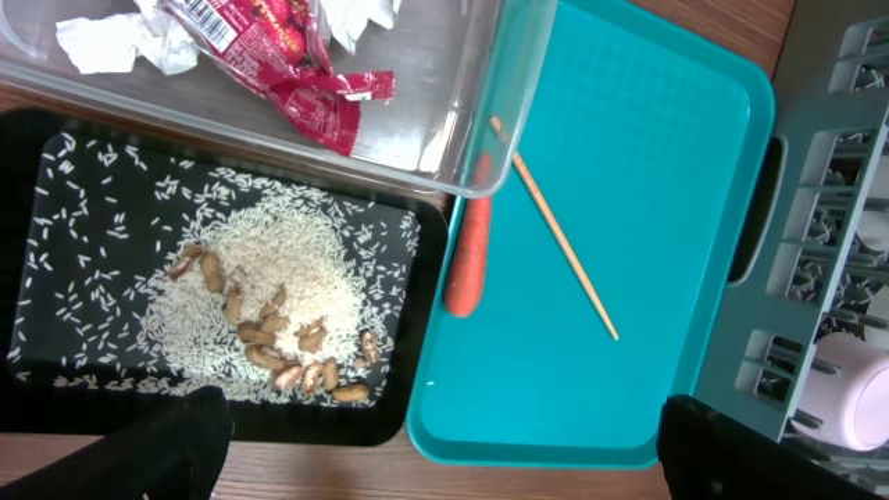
1. From the camera's perspective on the wrist, up or down to point at the chopstick at <495, 120>?
(1) up (2) down
(1) up
2. What's the remaining forward stroke to the carrot at <464, 289>?
(1) 11.5 cm (2) 23.1 cm (3) 5.7 cm
(2) 23.1 cm
3. What forward advance puts the fingertips level with the chopstick at <495, 120>?
(1) 13.7 cm (2) 24.3 cm (3) 4.3 cm (4) 7.7 cm
(2) 24.3 cm
4. Along the line the hand is pointing, how far ahead of the fingertips does the teal tray at <542, 395> lie?
(1) 24.7 cm (2) 84.8 cm (3) 56.2 cm (4) 37.3 cm
(1) 24.7 cm
